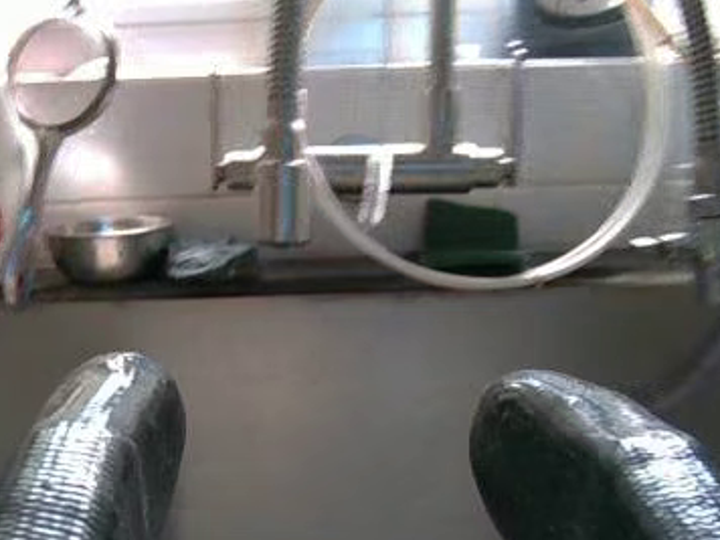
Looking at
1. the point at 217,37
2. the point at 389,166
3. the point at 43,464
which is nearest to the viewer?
the point at 43,464

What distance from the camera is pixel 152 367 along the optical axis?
9.6cm

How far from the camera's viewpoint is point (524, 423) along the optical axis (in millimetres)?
93

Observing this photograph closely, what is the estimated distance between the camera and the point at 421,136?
1.716 ft

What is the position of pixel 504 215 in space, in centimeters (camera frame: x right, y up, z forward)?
(9.5, 3.6, 55.6)

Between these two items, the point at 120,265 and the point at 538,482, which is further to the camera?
the point at 120,265

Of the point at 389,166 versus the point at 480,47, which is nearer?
the point at 389,166

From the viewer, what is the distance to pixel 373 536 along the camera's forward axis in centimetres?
53.5

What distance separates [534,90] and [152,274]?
27.4 centimetres

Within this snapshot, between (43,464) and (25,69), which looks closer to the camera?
(43,464)

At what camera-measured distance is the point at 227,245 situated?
20.28 inches

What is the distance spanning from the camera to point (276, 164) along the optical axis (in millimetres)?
336

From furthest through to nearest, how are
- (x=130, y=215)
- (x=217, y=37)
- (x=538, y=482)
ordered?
1. (x=217, y=37)
2. (x=130, y=215)
3. (x=538, y=482)

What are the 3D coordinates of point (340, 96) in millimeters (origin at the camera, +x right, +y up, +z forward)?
(-13, 111, 531)

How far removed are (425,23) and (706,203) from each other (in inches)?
8.37

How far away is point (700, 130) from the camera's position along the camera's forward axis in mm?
401

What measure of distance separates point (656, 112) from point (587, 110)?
4.2cm

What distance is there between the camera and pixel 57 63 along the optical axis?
51.3 centimetres

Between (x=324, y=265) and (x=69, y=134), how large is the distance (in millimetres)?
182

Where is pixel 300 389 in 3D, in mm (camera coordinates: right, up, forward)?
(-38, -76, 512)

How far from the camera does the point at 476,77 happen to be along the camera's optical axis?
52.1 cm

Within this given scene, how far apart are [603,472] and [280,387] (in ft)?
1.466

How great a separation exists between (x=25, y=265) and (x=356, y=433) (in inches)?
9.28
